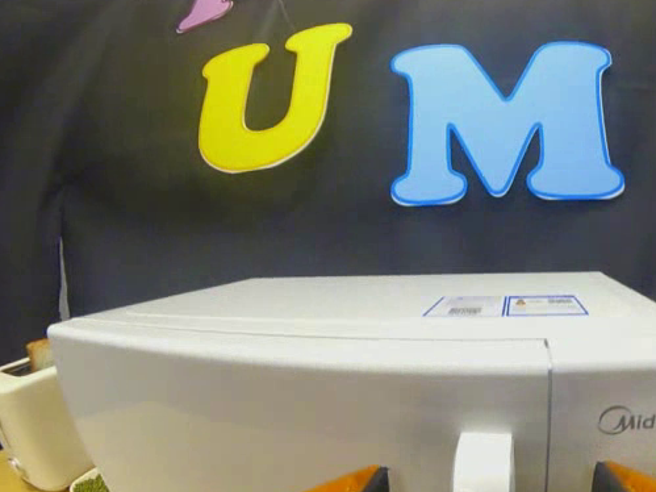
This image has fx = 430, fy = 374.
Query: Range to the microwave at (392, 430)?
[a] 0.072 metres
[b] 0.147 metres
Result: [b]
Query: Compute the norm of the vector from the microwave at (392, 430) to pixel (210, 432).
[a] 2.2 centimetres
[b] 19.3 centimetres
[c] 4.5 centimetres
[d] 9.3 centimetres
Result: [d]
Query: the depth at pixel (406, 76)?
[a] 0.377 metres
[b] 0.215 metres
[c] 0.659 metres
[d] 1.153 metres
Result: [c]
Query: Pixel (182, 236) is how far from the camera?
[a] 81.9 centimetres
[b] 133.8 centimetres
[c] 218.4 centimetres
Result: [a]
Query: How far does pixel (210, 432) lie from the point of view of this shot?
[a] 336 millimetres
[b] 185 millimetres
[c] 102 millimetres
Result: [b]
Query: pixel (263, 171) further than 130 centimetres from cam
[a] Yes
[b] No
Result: [b]
